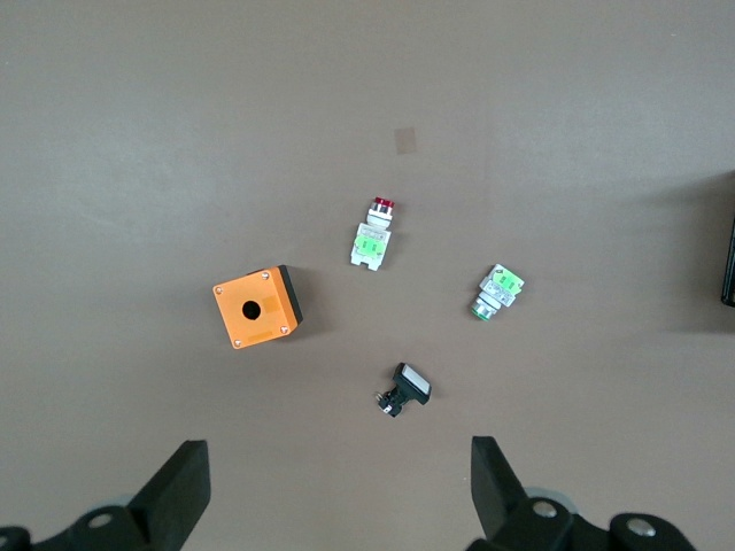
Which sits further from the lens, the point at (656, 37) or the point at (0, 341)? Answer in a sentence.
Between the point at (656, 37) and the point at (0, 341), the one that lies farther from the camera is the point at (0, 341).

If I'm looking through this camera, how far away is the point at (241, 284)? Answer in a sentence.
From the lens, the point at (241, 284) is about 0.493 metres away.

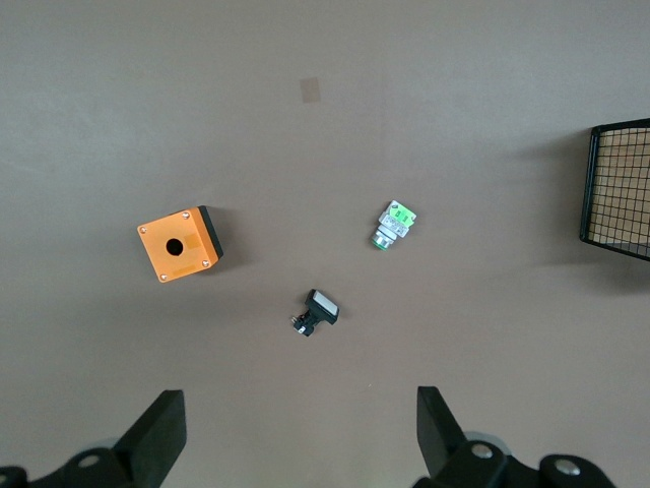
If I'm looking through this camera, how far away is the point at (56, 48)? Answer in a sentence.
From the lens, the point at (56, 48) is about 0.493 metres away.

